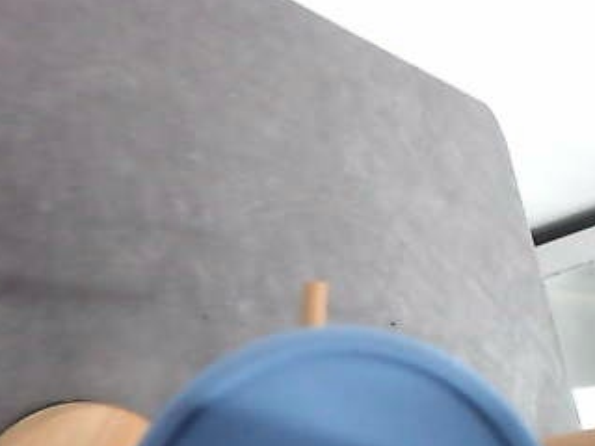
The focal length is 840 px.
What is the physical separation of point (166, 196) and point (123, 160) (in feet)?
0.120

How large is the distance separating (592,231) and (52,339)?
1.428 metres

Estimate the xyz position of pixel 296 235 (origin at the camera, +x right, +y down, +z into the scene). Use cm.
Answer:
(-0.1, 0.9, 64.6)

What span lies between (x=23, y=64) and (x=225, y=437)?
436mm

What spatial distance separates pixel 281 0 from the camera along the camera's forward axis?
74.1 cm

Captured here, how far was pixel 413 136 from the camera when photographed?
0.863 m

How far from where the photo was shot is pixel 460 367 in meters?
0.099

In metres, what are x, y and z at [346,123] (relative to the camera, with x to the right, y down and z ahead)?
(0.044, -0.088, 0.761)

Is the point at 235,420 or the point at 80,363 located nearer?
the point at 235,420

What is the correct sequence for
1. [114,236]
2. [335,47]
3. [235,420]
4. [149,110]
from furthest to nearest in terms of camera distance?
[335,47] → [149,110] → [114,236] → [235,420]

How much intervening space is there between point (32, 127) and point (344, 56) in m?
0.386

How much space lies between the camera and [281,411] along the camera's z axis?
0.321ft

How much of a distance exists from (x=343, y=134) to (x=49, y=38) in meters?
0.302

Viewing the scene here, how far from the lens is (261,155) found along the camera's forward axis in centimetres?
64.4

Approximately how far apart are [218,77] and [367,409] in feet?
1.819

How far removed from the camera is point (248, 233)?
60.1 centimetres

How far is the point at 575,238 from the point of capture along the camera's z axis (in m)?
1.689

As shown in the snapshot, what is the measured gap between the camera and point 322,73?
756 mm

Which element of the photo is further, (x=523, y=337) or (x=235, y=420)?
(x=523, y=337)

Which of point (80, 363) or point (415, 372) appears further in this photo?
point (80, 363)

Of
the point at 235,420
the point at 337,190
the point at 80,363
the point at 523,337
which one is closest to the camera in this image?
the point at 235,420

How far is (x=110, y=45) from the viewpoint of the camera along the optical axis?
555 millimetres

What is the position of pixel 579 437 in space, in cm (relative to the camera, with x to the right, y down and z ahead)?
(9.2, 7.0, 26.8)
